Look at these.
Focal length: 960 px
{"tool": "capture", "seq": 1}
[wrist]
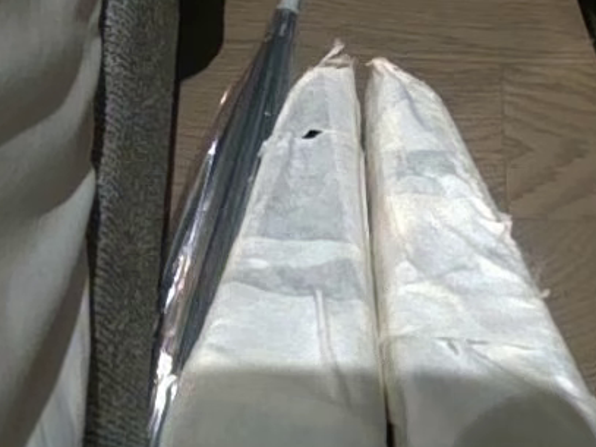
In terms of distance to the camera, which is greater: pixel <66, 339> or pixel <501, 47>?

pixel <501, 47>

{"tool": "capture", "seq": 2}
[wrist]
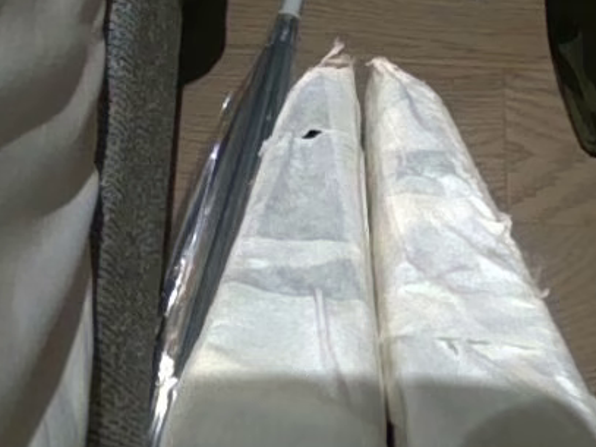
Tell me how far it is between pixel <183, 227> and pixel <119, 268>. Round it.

about 11 inches

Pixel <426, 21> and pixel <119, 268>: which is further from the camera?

pixel <426, 21>

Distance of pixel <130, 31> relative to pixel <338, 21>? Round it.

about 14 inches

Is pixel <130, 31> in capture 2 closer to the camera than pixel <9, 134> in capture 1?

no

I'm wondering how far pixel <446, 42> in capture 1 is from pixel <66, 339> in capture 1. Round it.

about 21 inches

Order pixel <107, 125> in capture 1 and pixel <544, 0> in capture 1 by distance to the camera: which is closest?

pixel <107, 125> in capture 1

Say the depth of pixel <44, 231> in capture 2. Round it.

about 13 inches

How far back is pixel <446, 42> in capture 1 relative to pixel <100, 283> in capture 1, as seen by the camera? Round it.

about 14 inches

